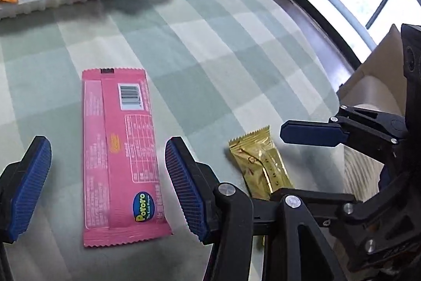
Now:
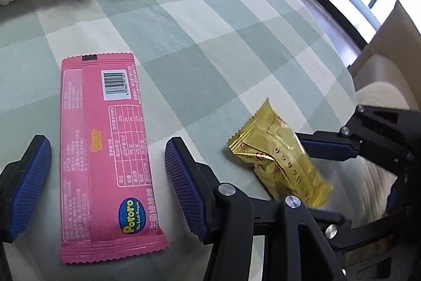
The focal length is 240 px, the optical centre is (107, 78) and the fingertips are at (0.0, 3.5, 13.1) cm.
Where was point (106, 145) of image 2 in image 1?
[123, 147]
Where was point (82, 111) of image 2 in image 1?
[102, 118]
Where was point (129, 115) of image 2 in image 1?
[142, 124]
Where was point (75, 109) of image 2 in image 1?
[96, 116]
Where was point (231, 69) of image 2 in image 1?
[228, 87]
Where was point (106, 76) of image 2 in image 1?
[122, 89]
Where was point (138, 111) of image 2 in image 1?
[149, 120]
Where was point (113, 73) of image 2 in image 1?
[128, 86]
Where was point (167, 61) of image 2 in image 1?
[173, 77]
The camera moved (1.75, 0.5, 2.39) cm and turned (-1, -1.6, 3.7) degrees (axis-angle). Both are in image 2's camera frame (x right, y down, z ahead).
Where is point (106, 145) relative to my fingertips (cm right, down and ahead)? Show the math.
Same point in image 1: (123, 147)
Lens distortion: small
Without the rotation = (123, 147) rotated by (1, 1.6, -3.7) degrees = (134, 141)
Parallax in x = 134 - 106 = 28 px
Pixels from centre = 134 - 107 = 27 px
Depth = (focal length × move right - pixels from centre × move ahead) / parallax = (240 × 1.75 - 27 × 2.39) / 28 = (420 - 64.53) / 28 = 355.47 / 28 = 12.7 cm
Right of the camera = (x - centre x) × depth / focal length = (106 - 107) × 12.7 / 240 = -0.1 cm
Down from the camera = (y - centre y) × depth / focal length = (145 - 78) × 12.7 / 240 = 3.5 cm
Offset = (right, down, depth) - fingertips = (-0.1, 3.5, 12.7) - (0.0, 3.5, 13.1) = (-0.1, 0.0, -0.4) cm
Is that point where the fingertips would close? yes
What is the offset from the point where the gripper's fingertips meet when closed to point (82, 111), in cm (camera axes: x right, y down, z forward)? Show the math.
Same point in image 1: (102, 118)
Lens distortion: small
Without the rotation = (102, 118) rotated by (1, 1.6, -3.7) degrees = (111, 114)
Parallax in x = 111 - 82 = 29 px
Pixels from centre = 111 - 107 = 4 px
Depth = (focal length × move right - pixels from centre × move ahead) / parallax = (240 × 1.75 - 4 × 2.39) / 29 = (420 - 9.56) / 29 = 410.44 / 29 = 14.2 cm
Right of the camera = (x - centre x) × depth / focal length = (82 - 107) × 14.2 / 240 = -1.5 cm
Down from the camera = (y - centre y) × depth / focal length = (111 - 78) × 14.2 / 240 = 2.0 cm
Offset = (right, down, depth) - fingertips = (-1.5, 2.0, 14.2) - (0.0, 3.5, 13.1) = (-1.5, -1.5, 1.1) cm
Is that point where the fingertips would close? maybe
